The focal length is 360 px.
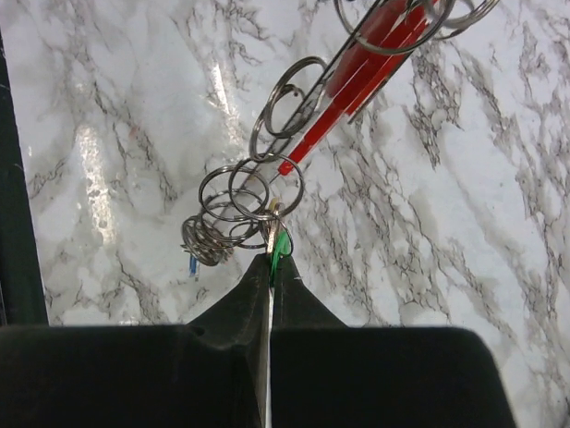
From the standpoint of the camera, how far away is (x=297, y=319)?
83 mm

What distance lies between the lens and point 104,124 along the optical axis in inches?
12.52

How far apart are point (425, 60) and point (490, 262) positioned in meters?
0.23

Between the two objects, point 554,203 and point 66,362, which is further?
point 554,203

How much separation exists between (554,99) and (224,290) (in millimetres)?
429

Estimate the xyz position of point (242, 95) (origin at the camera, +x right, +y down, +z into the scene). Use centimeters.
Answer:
(-4.0, -11.2, 34.4)

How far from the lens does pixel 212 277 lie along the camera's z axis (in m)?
0.32

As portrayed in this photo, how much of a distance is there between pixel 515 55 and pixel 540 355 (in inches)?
13.11

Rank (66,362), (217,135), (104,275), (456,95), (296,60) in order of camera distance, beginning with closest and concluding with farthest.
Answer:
(66,362), (104,275), (217,135), (296,60), (456,95)

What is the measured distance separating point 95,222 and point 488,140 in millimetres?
401

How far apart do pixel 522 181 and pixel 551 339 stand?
0.566ft

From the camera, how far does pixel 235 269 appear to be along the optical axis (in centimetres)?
32.6

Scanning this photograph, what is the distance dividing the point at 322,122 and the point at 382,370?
0.14 meters

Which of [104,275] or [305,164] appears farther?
[305,164]

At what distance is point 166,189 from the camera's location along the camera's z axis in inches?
12.69

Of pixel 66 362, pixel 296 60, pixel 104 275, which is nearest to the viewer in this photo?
pixel 66 362

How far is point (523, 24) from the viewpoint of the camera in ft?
1.36

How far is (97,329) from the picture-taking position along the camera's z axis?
0.04 metres

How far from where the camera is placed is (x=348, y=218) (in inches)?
13.83

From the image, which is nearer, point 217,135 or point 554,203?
point 217,135

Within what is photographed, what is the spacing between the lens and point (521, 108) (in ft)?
1.32

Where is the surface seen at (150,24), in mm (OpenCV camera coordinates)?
(-125, -175, 334)

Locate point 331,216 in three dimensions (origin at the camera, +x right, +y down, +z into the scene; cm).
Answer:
(4.4, 0.3, 34.8)
